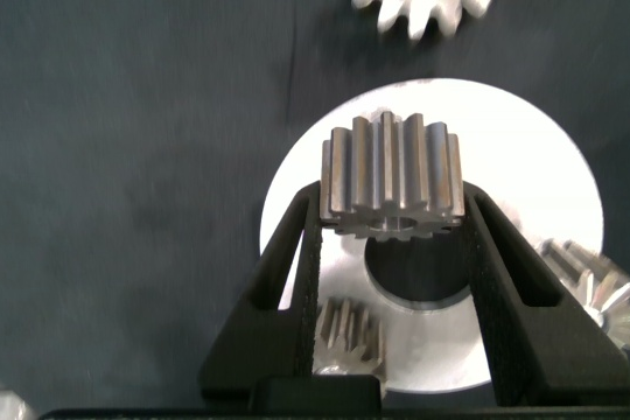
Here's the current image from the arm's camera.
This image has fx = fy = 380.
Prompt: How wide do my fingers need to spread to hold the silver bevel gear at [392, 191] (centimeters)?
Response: Just about 3.9cm.

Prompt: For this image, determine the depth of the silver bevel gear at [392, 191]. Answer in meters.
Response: Roughly 0.099m from the viewpoint.

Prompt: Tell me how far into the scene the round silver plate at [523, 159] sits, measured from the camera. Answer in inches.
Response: Depth: 5.3in.

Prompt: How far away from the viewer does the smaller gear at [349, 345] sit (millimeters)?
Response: Around 148mm.

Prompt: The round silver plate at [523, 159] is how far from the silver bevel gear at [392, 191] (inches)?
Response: Roughly 2.5in.

